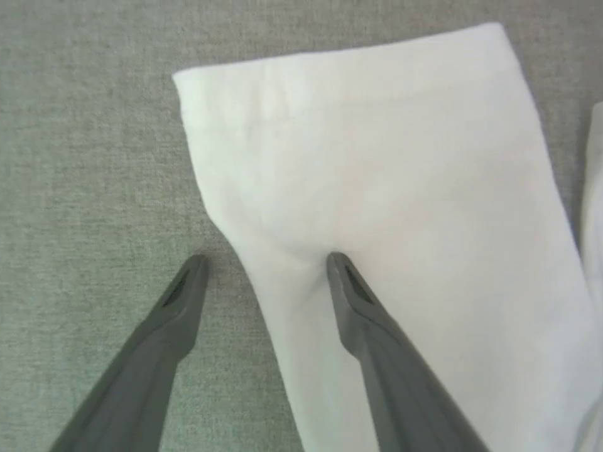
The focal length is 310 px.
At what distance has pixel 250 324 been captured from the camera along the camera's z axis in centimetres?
10.5

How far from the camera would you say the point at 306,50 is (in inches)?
4.04

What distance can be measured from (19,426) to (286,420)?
99mm

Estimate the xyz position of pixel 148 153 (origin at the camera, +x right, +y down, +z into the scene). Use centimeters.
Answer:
(-5.3, -2.5, 10.2)

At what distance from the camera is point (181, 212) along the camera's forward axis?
0.103m

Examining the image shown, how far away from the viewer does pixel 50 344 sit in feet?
0.336

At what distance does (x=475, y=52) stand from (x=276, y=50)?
0.233 feet

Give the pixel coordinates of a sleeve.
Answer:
(382, 176)

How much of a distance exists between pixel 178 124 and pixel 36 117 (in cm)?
5.2

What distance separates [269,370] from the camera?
0.106 metres

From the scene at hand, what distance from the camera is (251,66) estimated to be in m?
0.099

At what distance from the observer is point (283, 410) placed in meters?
0.106

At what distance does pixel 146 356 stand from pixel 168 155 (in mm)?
66

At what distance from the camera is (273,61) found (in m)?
0.099

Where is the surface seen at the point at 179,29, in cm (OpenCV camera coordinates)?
(-4.3, -6.9, 10.1)
